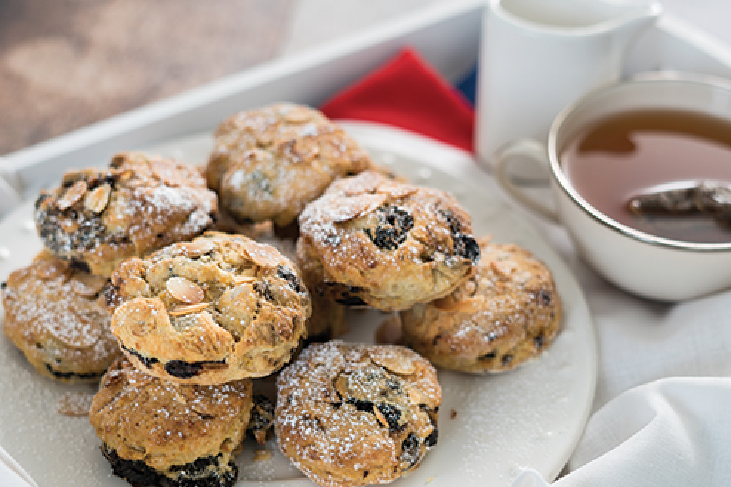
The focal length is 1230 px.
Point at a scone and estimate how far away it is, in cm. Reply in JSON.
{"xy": [209, 310], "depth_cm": 36.9}
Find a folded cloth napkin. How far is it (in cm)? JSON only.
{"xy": [407, 101], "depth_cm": 53.3}
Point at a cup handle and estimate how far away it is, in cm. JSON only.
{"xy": [515, 188], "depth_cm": 48.3}
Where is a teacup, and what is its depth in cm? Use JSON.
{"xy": [657, 250], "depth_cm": 42.5}
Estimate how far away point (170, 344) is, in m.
0.36
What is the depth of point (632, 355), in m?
0.44
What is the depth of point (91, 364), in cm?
40.5
